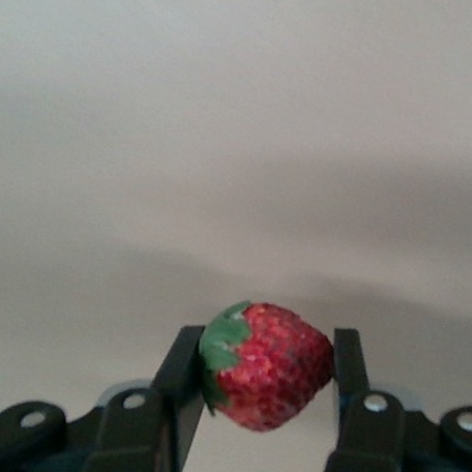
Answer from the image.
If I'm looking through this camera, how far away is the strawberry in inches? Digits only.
5
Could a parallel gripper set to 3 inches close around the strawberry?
yes
